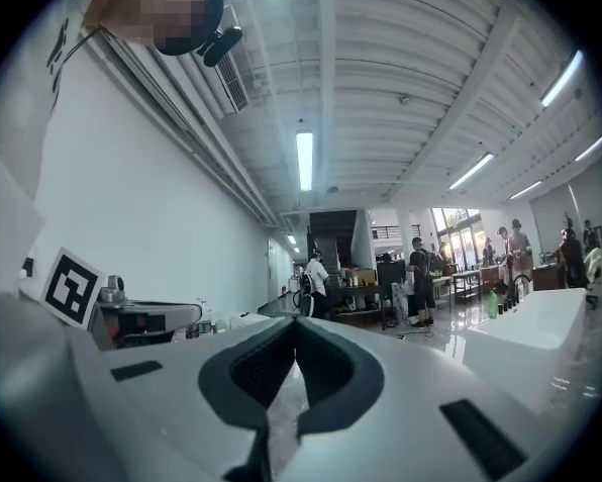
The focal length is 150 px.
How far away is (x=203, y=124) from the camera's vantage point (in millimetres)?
1192

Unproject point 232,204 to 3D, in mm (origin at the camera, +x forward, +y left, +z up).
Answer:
(2556, 1218, 659)

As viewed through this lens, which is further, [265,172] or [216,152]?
[265,172]

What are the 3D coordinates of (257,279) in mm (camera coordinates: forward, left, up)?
(3388, 1017, -891)

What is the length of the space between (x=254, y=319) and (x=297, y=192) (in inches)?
95.47

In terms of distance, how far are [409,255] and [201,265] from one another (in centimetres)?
391.4

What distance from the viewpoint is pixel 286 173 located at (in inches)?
98.38

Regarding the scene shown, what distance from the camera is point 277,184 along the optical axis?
2.787 m

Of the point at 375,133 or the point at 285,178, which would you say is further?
the point at 285,178

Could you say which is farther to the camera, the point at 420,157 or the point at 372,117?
the point at 420,157

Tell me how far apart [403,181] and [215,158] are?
3026mm

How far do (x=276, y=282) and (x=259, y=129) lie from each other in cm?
422.7

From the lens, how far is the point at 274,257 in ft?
15.636

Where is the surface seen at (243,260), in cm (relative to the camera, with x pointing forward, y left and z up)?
(282.5, 110.5, -37.1)

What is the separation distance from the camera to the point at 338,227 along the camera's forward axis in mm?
4192

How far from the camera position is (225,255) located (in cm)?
221.5

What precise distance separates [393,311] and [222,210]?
12.149 ft

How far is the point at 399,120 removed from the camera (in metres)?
1.457

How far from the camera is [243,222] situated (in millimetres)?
2973

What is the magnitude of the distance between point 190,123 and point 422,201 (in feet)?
15.517

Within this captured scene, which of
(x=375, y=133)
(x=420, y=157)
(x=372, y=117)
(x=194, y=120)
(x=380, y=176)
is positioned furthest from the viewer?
(x=380, y=176)

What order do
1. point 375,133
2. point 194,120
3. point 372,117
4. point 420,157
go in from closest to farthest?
point 194,120 < point 372,117 < point 375,133 < point 420,157

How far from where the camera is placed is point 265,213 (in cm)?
331.0
